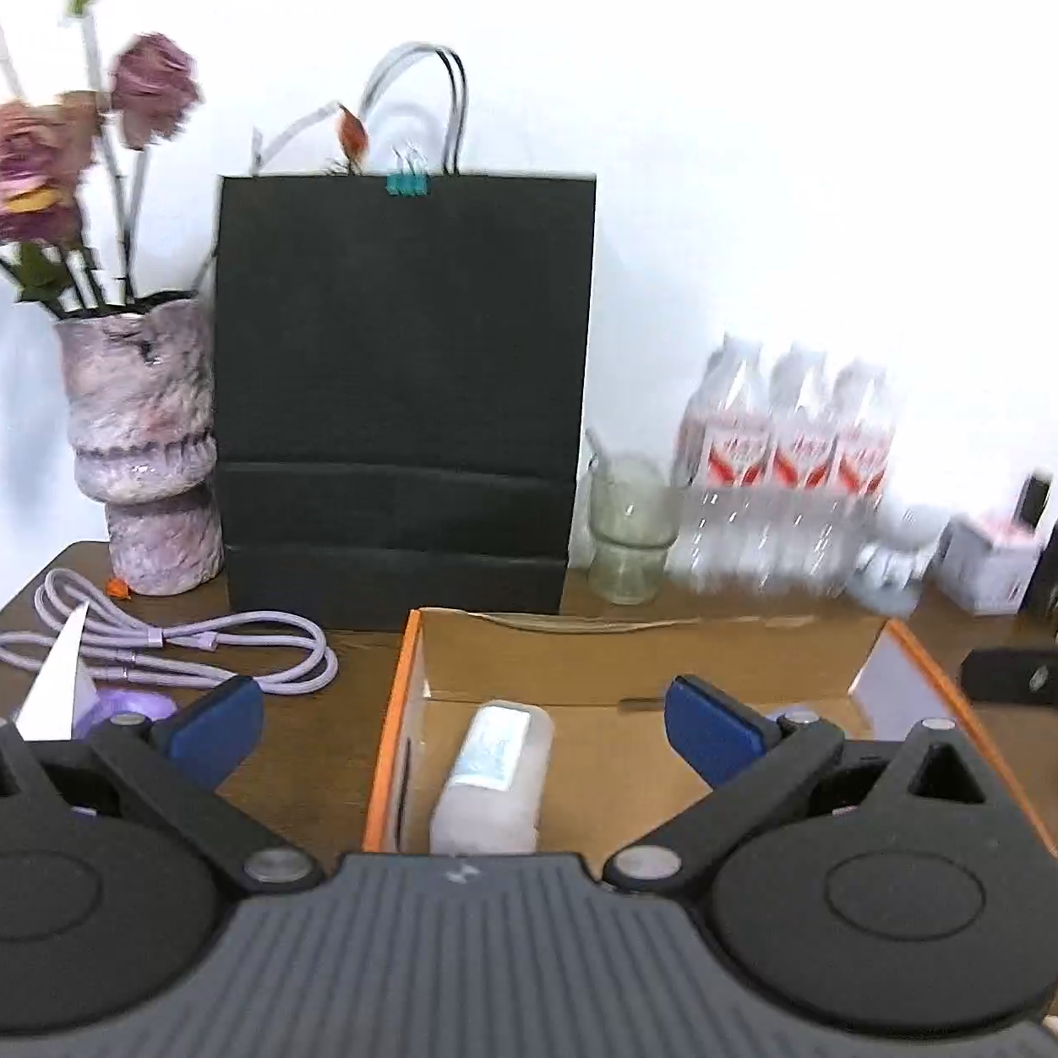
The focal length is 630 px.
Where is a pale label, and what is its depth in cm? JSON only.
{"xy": [494, 776], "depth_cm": 26.6}
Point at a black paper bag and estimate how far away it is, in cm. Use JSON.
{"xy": [406, 400], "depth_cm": 41.2}
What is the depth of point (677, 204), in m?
0.44
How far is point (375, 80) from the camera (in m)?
0.39
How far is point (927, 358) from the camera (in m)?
0.47
